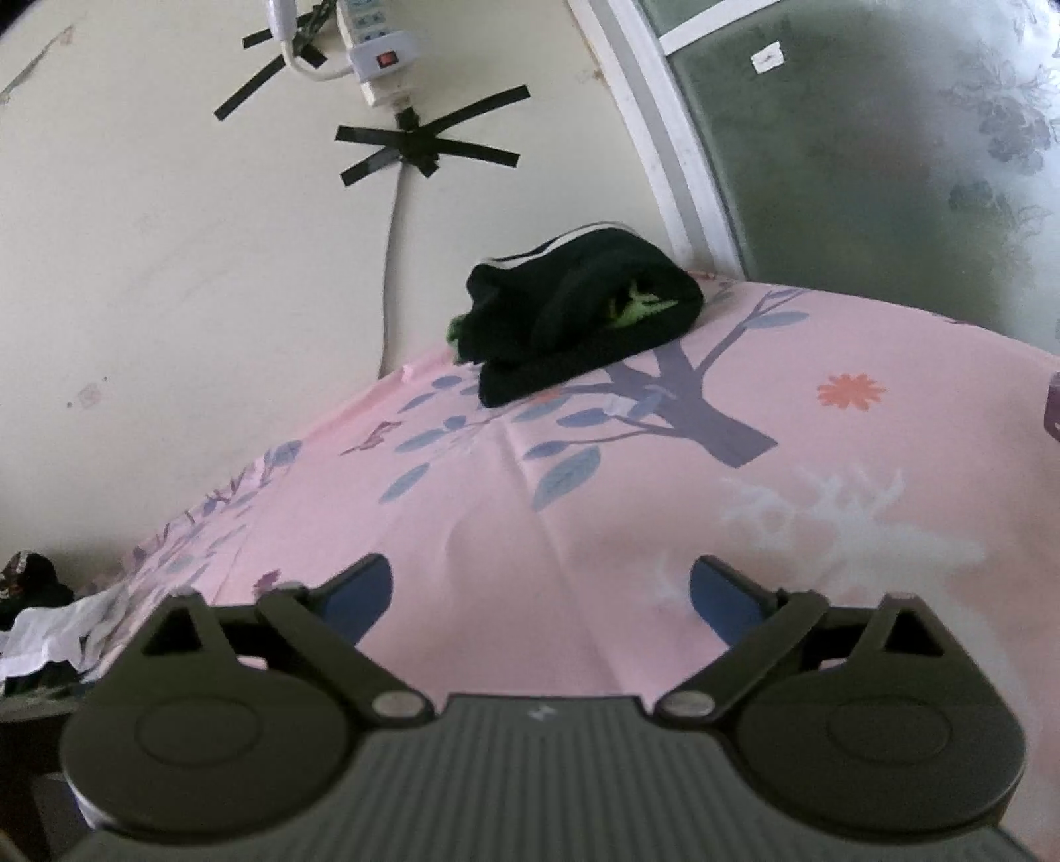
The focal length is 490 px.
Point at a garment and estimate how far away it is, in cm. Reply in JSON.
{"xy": [594, 298], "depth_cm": 33.9}
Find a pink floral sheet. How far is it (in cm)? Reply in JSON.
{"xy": [845, 447], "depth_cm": 17.3}
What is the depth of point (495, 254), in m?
0.535
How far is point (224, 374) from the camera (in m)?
0.478
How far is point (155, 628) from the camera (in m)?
0.060
